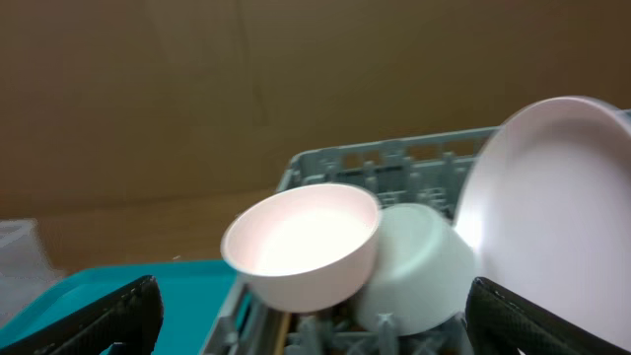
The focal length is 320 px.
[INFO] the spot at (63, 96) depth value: 0.61 metres
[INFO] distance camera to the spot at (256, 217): 0.27 metres
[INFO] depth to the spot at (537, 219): 0.22 metres
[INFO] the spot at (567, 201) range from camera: 0.20 metres
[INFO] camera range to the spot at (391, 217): 0.26 metres
